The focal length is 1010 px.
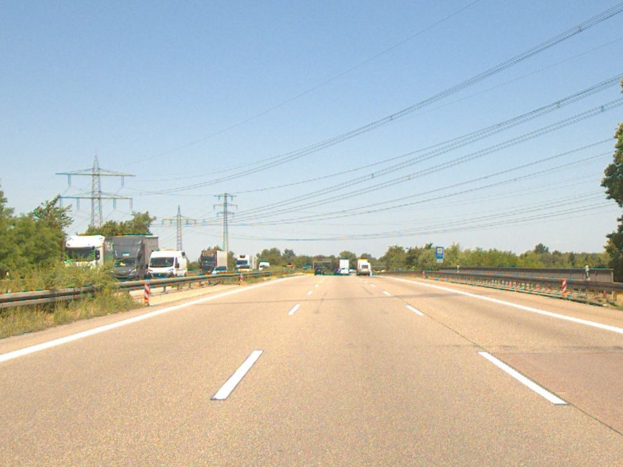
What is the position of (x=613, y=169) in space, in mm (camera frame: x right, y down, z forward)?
(17678, -3561, 58114)

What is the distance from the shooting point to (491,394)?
11.7 metres

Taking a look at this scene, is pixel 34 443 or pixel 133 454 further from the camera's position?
pixel 34 443

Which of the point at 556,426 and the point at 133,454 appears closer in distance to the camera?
the point at 133,454

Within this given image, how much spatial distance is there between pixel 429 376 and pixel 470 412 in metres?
3.29

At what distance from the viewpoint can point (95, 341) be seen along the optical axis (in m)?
19.3

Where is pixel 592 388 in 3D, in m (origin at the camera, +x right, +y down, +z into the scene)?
(3.45, 1.81, 12.17)

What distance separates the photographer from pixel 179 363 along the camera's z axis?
15.3 metres

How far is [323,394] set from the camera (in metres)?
11.7

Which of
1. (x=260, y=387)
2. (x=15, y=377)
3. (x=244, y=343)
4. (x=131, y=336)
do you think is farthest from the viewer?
(x=131, y=336)

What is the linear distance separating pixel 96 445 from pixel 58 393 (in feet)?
11.6

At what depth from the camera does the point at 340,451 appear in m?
8.16

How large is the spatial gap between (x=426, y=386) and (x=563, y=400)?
6.32 ft

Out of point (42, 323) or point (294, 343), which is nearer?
point (294, 343)

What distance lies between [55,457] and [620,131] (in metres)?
54.0

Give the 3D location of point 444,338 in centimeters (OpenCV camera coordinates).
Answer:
(268, 202, 2015)

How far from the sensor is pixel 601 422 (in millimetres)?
9668

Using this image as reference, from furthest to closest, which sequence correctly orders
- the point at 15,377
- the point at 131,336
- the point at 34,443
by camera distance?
the point at 131,336, the point at 15,377, the point at 34,443

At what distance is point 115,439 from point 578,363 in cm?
861

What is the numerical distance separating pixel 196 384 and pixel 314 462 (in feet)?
16.1

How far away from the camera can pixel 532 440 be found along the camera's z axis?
863 cm

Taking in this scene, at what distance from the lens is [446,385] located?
12.6 meters

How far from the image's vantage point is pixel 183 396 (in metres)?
11.4
